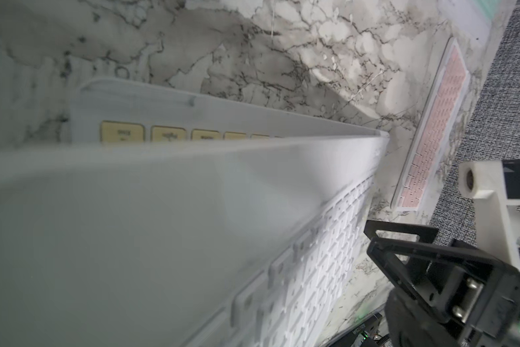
(1) What's the left-right separation from the fingertips to the pale yellow keypad at column 161, row 133, in millimetres? Just the number. Positive means left.
Solution: +57
(2) What forward distance along the tool axis separates the fingertips from the pale yellow keypad at column 161, row 133, in millimetres? Just the number.
Solution: 38
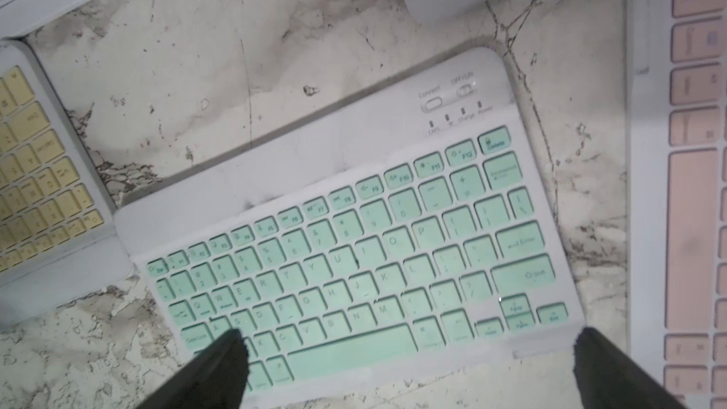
(3) What's the left-right separation from the fingertips to the pale yellow keypad at column 20, row 204, in millimetres? Just the number. Use signs: + is left.
Solution: +270
(4) What forward distance along the tool axis separates the fingertips from the pale yellow keypad at column 20, row 204, in millimetres? Just the number.
Solution: 127
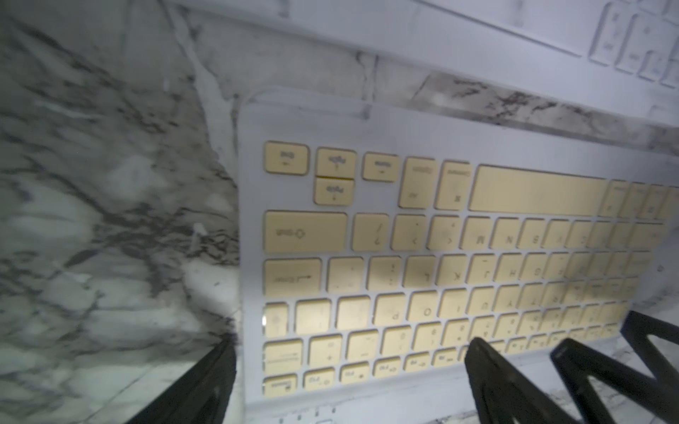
(5) What's the left-right separation from the fingertips to the pale yellow keypad at column 456, row 172, in millimetres? Just the number. Use signs: + is left.
Solution: -43
(6) What forward distance along the tool axis separates the fingertips from the pale yellow keypad at column 456, row 172, in millimetres? Just the number.
Solution: 28
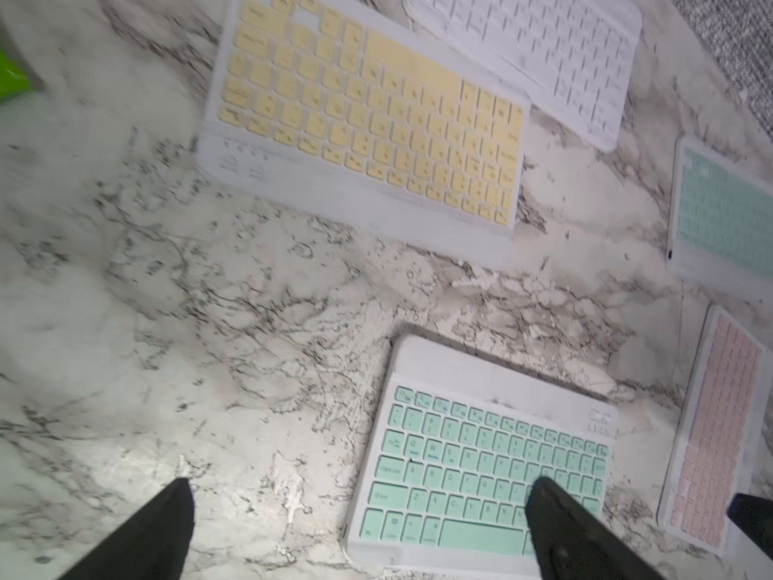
(7) What's the left-right separation from the fingertips to the pale yellow keypad at column 325, row 87, in millimetres? Just the number. Use signs: + is left.
Solution: +20
(8) What forward distance along the tool axis separates the fingertips from the pale yellow keypad at column 325, row 87, in millimetres? Just the number.
Solution: 212
